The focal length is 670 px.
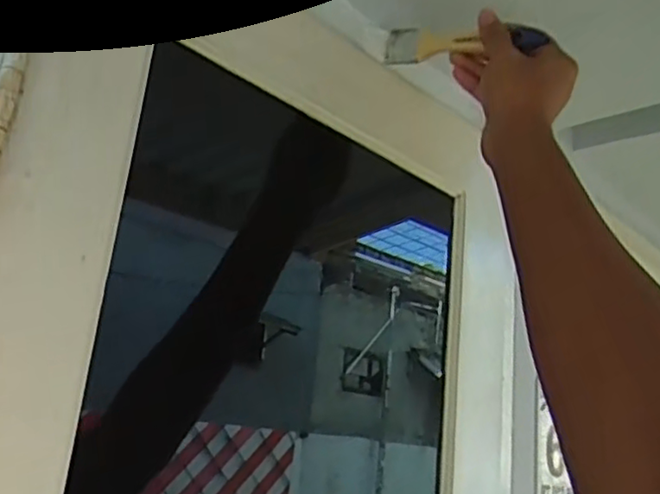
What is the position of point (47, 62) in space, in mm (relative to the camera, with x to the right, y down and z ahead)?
(-164, -107, 389)

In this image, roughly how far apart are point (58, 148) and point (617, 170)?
1.024 metres

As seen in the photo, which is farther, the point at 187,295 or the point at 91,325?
the point at 187,295

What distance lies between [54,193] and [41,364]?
0.097m

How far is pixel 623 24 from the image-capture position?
981 millimetres

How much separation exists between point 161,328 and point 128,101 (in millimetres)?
340

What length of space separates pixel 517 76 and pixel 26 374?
0.409m

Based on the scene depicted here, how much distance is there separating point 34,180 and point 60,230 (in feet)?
0.102

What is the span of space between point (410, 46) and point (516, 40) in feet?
0.318

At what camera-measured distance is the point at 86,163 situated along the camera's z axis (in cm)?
40.0

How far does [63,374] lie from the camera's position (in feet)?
1.235

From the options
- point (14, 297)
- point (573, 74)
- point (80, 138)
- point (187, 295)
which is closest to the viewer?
point (14, 297)

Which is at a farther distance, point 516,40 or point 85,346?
point 516,40

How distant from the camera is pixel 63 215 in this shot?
0.385 m

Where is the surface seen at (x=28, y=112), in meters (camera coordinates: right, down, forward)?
(-0.172, -0.077, 0.380)

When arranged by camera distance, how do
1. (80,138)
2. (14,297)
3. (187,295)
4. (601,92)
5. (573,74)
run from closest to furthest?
(14,297) → (80,138) → (573,74) → (187,295) → (601,92)

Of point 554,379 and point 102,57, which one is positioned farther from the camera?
point 102,57

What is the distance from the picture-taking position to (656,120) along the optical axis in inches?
35.32

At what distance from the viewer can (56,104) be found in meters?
0.392

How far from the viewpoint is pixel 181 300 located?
0.711 m

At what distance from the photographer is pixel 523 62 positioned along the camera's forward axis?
21.19 inches

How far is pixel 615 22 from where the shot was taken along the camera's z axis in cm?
99.1

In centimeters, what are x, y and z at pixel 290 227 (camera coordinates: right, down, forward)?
(-4.2, -2.1, 71.1)
